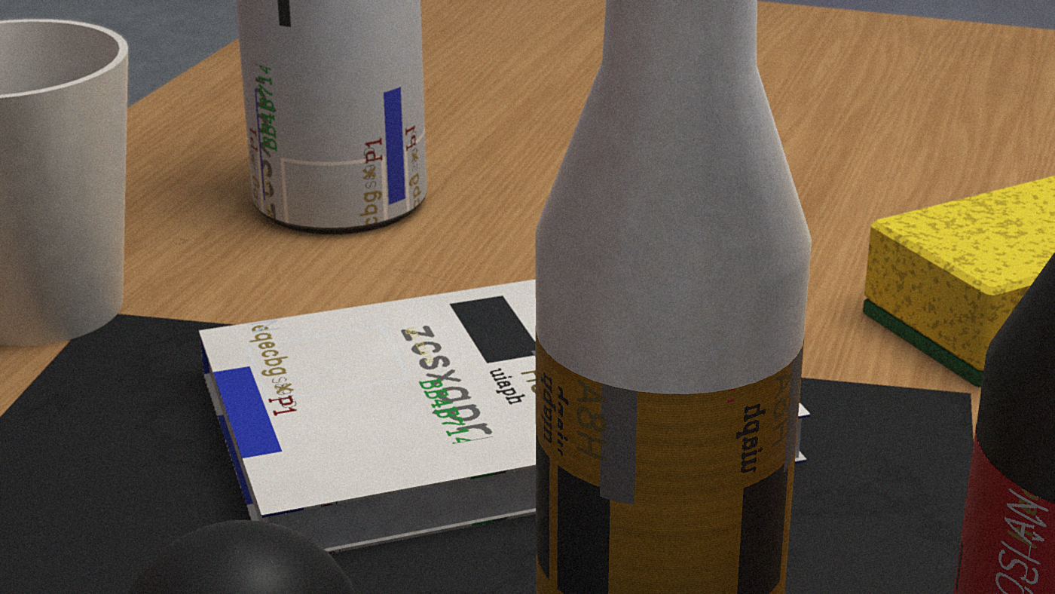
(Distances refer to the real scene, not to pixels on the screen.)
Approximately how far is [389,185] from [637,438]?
0.35m

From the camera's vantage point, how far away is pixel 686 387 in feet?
1.17

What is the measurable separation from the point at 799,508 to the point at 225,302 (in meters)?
0.24

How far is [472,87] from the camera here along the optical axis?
858mm

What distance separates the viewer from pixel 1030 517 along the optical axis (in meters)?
0.34

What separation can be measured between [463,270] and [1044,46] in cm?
40.3

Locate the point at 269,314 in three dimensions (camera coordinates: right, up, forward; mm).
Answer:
(-97, -7, 639)

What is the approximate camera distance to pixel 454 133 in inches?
31.55

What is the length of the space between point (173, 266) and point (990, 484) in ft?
1.32

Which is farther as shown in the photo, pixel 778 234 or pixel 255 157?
pixel 255 157

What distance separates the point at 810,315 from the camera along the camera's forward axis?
636mm

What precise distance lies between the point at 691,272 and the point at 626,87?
4.0cm

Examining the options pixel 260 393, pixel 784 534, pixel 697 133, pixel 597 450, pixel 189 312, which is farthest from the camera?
pixel 189 312

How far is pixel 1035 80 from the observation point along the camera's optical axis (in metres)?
0.86

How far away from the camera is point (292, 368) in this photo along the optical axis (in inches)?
22.25

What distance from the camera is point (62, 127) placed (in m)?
0.58

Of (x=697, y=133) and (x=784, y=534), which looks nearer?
(x=697, y=133)

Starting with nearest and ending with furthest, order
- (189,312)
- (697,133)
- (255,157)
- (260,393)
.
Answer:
(697,133)
(260,393)
(189,312)
(255,157)

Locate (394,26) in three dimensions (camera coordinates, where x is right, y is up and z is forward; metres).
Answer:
(-0.052, 0.106, 0.671)

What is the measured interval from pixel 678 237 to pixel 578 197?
24 millimetres

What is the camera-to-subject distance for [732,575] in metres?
0.38

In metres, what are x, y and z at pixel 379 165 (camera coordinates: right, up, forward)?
(-0.060, 0.053, 0.690)

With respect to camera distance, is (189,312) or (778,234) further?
(189,312)
